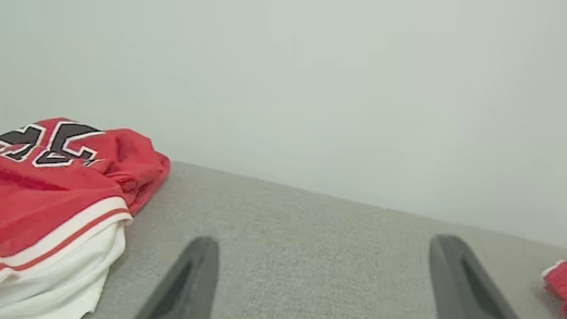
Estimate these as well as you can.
real distance the surface at column 206, row 3 to the surface at column 518, row 280 - 45.1 cm
the surface at column 379, row 97 distance to camera - 61.8 cm
the surface at column 91, row 63 vs the surface at column 518, row 280 nearer - The surface at column 518, row 280
farther one between the surface at column 500, row 267 and the surface at column 206, row 3 - The surface at column 206, row 3
depth to the surface at column 274, row 5 - 61.5 cm
the surface at column 291, row 154 depth - 65.8 cm
